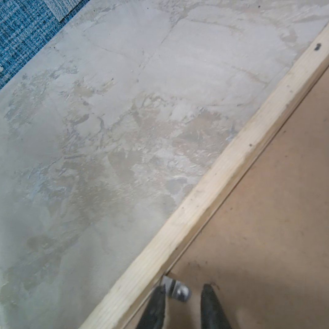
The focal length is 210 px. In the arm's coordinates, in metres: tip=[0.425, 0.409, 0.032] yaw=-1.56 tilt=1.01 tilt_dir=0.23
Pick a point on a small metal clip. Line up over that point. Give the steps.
Small metal clip: pixel (176, 291)
Going straight down, the gripper lands at: (189, 301)
Gap right in the picture ≈ -0.006 m
Gap up in the picture ≈ 0.004 m
Picture right, in the arm's axes = (cos(yaw), sin(yaw)) = (cos(-1.56), sin(-1.56)) = (0.011, -1.000)
Picture up, in the arm's axes = (-sin(yaw), cos(yaw)) = (1.000, 0.011)
Move = gap right * picture right + gap up * picture up = -0.006 * (0.011, -1.000) + 0.004 * (1.000, 0.011) = (0.004, 0.006) m
New position = tip + move = (0.425, 0.409) + (0.004, 0.006) = (0.429, 0.415) m
Distance to move = sqrt(0.004^2 + 0.006^2) = 0.007 m
Lined up before moving (within 0.02 m)? 0.007 < 0.02, so yes
